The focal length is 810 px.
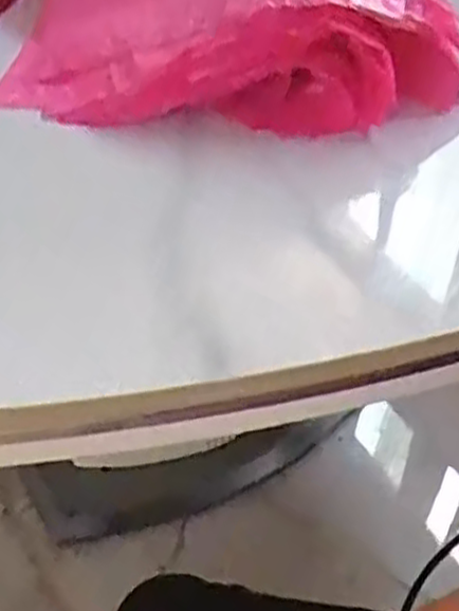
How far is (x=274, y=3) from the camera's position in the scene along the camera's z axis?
40.9cm

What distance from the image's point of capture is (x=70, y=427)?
29.9 centimetres

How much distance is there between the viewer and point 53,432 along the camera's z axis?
0.299 meters

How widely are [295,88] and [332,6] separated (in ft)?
0.148

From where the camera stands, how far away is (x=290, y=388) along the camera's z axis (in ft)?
1.019

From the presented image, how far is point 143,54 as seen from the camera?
433 millimetres

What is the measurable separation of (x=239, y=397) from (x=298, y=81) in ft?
0.641

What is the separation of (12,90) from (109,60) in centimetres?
6.4

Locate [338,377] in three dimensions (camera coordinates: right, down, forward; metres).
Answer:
(0.043, 0.028, 0.315)

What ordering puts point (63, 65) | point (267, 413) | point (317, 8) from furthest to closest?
point (63, 65) > point (317, 8) > point (267, 413)

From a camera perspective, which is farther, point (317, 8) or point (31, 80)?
point (31, 80)

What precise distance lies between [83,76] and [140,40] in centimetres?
3.7

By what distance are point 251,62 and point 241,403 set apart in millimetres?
200

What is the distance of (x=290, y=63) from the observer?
41.8 cm

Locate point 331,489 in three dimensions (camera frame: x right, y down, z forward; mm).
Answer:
(130, 235, 1029)

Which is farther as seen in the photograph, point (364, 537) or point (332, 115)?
point (364, 537)

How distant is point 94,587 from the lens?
1.025m

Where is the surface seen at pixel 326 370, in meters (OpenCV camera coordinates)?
(0.037, 0.025, 0.311)

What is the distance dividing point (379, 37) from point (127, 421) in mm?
240

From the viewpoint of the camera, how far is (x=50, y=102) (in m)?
0.443

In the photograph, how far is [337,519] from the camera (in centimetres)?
104.4

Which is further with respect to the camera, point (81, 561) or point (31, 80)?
point (81, 561)

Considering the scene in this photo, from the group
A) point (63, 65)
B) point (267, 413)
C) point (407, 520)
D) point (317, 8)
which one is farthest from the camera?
point (407, 520)
